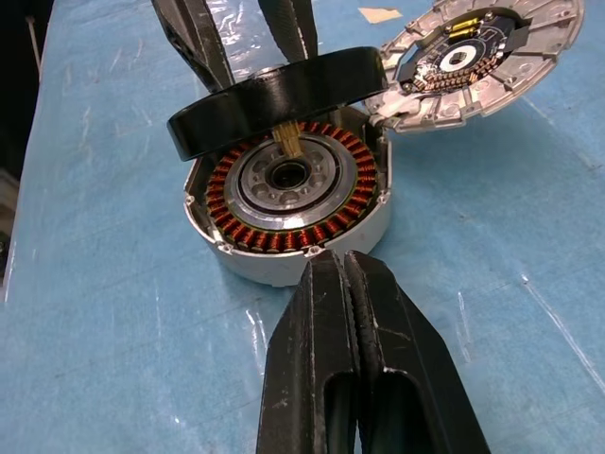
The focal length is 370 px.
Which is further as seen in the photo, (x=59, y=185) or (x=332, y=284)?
(x=59, y=185)

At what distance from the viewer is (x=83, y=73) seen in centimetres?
32.0

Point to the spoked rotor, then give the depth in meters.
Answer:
(276, 100), 0.113 meters

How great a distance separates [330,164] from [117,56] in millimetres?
267

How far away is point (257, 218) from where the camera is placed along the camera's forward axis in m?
0.16

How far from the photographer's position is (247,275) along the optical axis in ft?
0.52

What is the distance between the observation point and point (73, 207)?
22.7 centimetres

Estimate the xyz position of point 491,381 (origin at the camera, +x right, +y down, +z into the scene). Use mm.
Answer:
(72, 57, 139)

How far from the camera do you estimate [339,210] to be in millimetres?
152

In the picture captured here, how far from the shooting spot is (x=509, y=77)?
14.1 centimetres

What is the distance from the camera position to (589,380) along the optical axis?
0.13m

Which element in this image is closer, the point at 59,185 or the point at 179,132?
the point at 179,132

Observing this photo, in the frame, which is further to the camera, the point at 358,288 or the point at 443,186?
the point at 443,186

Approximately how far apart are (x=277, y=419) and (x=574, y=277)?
0.15 meters

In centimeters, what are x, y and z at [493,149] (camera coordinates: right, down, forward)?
(10.4, -4.2, 19.7)

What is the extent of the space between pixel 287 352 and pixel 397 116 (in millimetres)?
133

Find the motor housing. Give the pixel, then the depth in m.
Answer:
(287,204), 0.158 m

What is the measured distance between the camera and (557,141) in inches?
7.67

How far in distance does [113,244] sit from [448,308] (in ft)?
0.57
